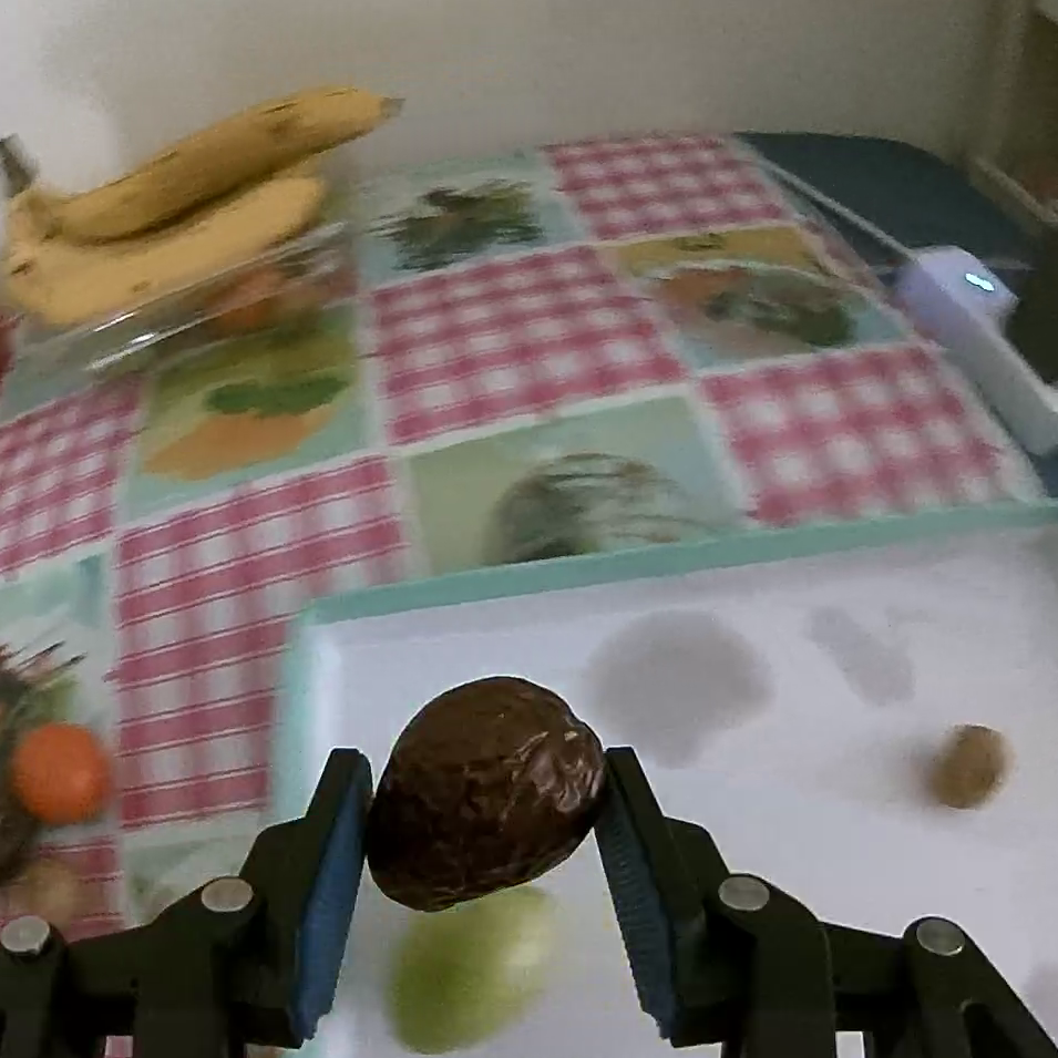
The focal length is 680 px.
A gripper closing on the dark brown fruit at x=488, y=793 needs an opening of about 0.040 m.
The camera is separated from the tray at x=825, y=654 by 0.201 m.
